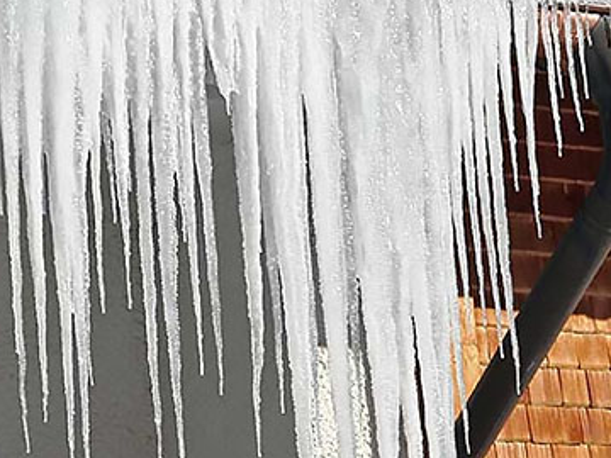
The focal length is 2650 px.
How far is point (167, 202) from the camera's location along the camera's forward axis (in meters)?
5.61

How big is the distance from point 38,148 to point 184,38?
397mm

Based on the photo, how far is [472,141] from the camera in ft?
19.9

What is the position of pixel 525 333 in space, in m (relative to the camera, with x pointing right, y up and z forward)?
(0.51, -0.24, 6.18)

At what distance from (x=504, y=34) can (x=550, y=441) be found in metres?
1.30

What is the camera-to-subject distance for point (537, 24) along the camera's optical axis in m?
6.02

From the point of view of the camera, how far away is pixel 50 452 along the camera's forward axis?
690 centimetres

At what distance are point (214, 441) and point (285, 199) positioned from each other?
54.1 inches

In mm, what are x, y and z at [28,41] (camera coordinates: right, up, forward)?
(-569, 385, 5443)

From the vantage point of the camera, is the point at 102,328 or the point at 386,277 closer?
the point at 386,277

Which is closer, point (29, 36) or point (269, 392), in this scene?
point (29, 36)

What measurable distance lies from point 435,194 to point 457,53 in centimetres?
32

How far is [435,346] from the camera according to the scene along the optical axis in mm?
5974

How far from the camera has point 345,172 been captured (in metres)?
5.85

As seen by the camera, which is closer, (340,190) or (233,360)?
(340,190)

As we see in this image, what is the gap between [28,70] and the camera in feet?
17.9

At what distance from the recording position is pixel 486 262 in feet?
22.2

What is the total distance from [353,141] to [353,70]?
0.51 feet

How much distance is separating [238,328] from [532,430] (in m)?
0.80

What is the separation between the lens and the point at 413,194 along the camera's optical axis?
5910 millimetres

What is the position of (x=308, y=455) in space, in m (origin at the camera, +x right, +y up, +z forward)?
(0.01, -0.49, 5.73)
